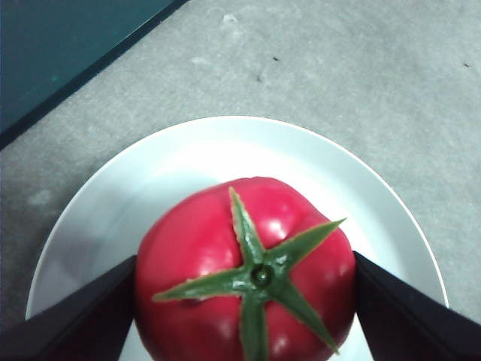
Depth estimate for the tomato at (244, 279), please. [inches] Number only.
3.9
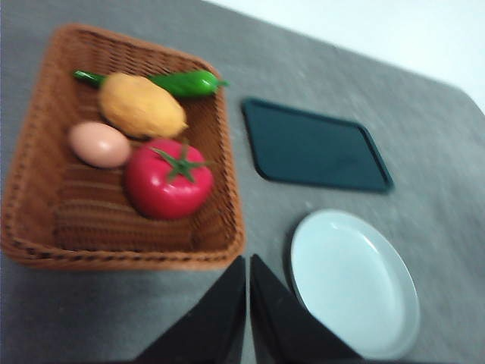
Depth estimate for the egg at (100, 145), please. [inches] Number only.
13.3
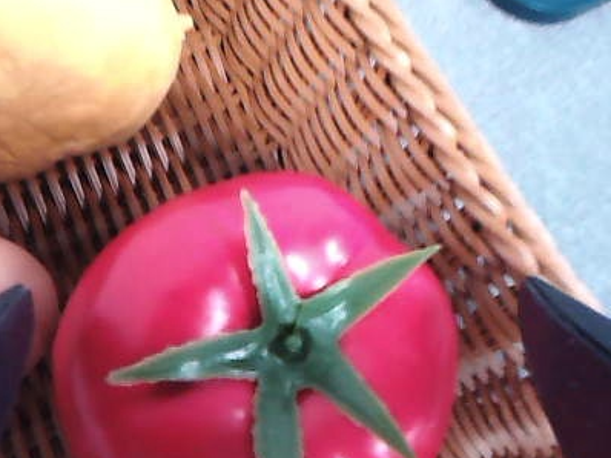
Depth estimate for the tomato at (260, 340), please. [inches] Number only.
5.0
